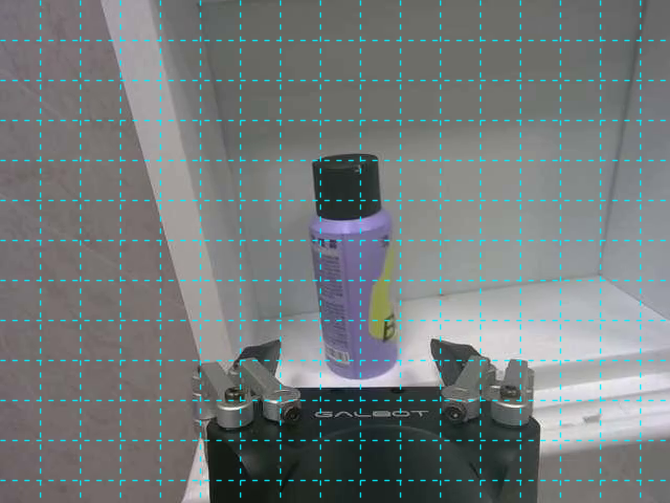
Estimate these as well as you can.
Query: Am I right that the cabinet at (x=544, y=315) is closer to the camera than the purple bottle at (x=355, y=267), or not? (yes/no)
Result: No.
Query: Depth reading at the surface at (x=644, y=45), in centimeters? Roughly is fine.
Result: 25
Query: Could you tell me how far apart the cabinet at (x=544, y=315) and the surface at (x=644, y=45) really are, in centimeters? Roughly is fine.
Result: 18
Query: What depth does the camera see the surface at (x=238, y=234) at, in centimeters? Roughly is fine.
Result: 27
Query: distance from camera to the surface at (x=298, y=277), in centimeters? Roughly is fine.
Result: 30
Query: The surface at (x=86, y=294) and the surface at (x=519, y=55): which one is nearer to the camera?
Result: surface at (x=519, y=55)
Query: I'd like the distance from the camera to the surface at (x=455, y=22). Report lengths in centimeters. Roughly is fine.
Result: 25
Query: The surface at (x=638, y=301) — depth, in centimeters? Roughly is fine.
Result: 28
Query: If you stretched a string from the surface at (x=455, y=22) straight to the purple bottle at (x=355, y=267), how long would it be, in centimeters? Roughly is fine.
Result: 16
